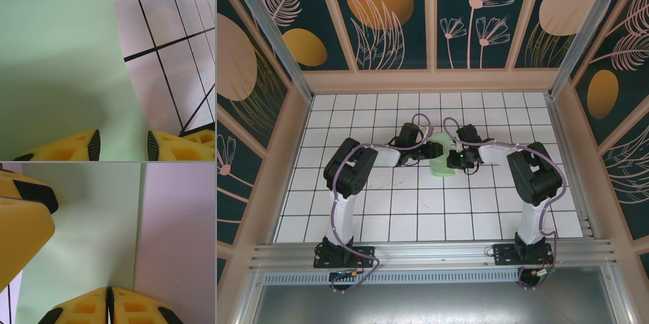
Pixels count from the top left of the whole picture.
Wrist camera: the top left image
(1) on the wrist cam picture how far up or down is the bare tiles at pixel (x=166, y=29) from where the fingers aim
Solution: Just 38 millimeters up.
(2) Is the gripper going to be short of the bare tiles at pixel (x=166, y=29) even after moving 100 millimeters in the direction it points?
Solution: yes
(3) How much do the fingers need to go left or right to get in line with the bare tiles at pixel (x=166, y=29)?
Solution: 56 millimeters to the right, roughly.
